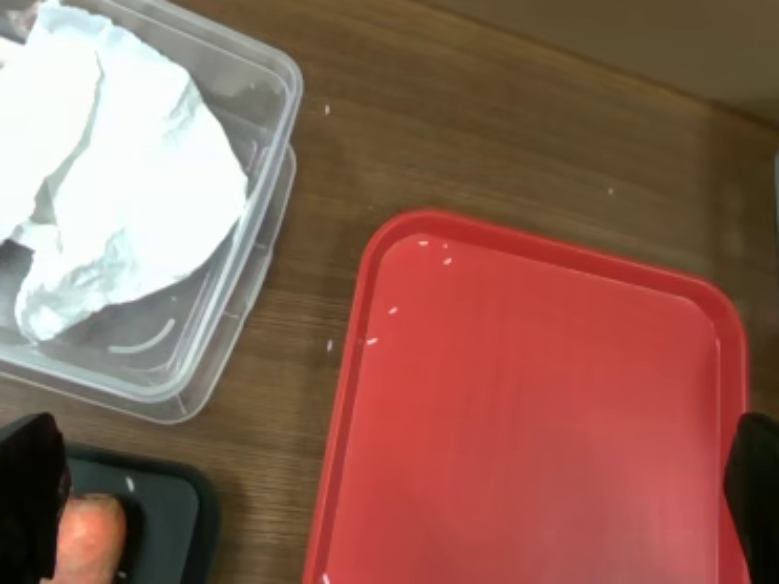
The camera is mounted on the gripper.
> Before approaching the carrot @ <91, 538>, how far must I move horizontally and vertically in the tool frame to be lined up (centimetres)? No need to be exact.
It's 15 cm to the left and 22 cm down.
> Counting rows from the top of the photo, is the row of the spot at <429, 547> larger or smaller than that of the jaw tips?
The row number is larger for the spot at <429, 547>.
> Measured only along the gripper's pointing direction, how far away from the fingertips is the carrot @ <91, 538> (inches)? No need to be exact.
6 in more.
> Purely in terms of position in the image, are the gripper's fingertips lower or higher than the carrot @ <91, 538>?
In the image, the gripper's fingertips appear higher than the carrot @ <91, 538>.
